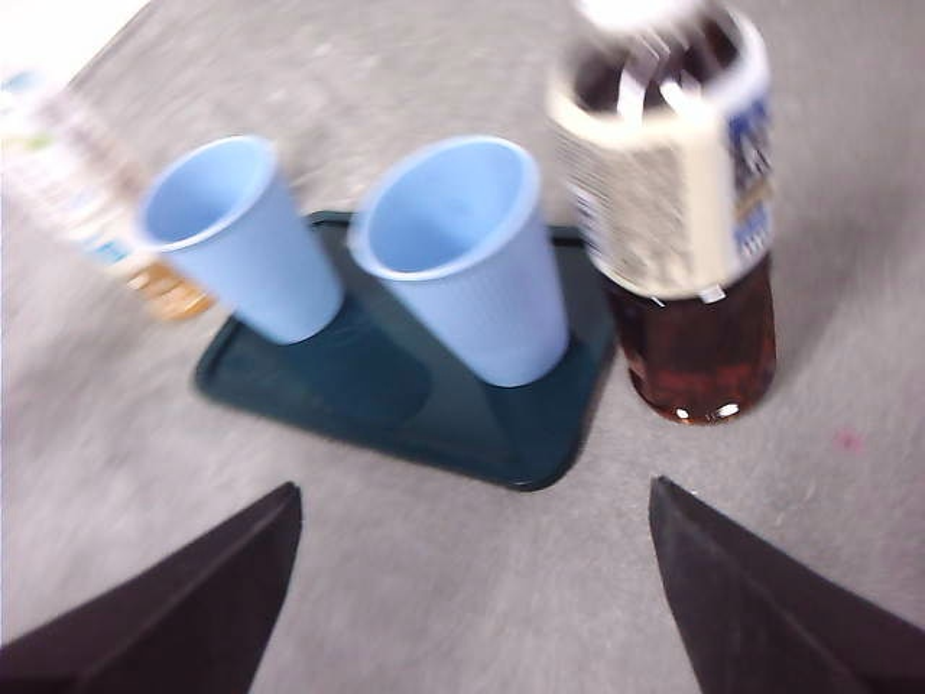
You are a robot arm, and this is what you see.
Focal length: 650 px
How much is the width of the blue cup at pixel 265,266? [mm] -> 67 mm
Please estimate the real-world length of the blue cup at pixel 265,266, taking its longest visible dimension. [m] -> 0.124 m
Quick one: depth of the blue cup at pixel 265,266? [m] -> 0.361 m
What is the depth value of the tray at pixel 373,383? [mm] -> 376 mm
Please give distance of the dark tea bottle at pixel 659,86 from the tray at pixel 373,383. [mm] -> 246 mm
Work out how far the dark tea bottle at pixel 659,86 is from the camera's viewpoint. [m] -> 0.173 m
